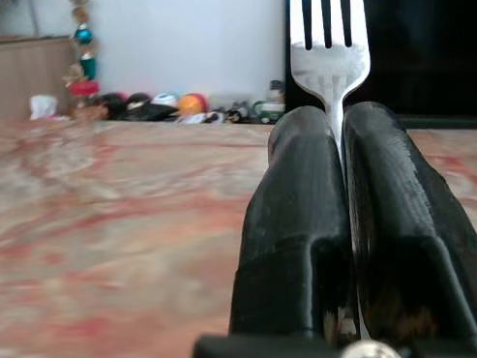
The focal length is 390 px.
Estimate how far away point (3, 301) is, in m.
0.33
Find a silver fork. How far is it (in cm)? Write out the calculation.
Pixel: (329, 72)
Edges: (291, 49), (368, 46)
Span in pixels = sqrt((368 - 291)^2 + (49 - 46)^2) = 77 px
True span ≈ 2.2 cm
Distance = focal length * true span / span in pixels = 390 * 2.2 / 77 = 11.1 cm
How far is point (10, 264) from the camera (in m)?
0.38
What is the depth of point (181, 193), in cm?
54.1
